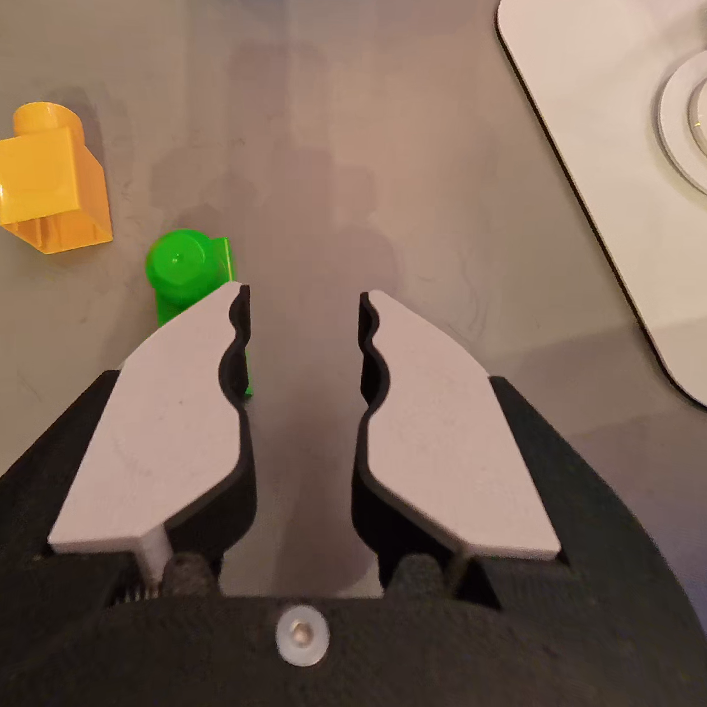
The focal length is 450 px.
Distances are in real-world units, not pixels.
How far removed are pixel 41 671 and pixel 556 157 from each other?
0.243 metres

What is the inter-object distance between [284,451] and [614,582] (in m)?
0.133

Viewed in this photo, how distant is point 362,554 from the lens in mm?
180

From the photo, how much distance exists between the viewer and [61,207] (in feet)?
0.516

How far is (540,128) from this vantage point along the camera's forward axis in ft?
0.709

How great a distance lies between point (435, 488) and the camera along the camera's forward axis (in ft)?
0.246

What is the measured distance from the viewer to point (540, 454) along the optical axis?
8.3cm

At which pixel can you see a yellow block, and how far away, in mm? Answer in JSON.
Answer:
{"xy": [47, 183], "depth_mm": 158}

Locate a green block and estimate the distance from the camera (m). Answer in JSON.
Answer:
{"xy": [181, 268], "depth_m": 0.150}

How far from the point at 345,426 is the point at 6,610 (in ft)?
0.455

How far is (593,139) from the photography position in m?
0.213

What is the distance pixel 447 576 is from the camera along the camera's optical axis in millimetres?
70

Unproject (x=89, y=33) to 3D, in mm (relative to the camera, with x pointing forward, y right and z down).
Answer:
(204, -135, -163)

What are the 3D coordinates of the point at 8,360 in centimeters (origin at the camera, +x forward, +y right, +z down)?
(17.7, -14.8, 0.3)

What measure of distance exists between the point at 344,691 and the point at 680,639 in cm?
4.2

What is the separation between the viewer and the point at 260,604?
0.181ft
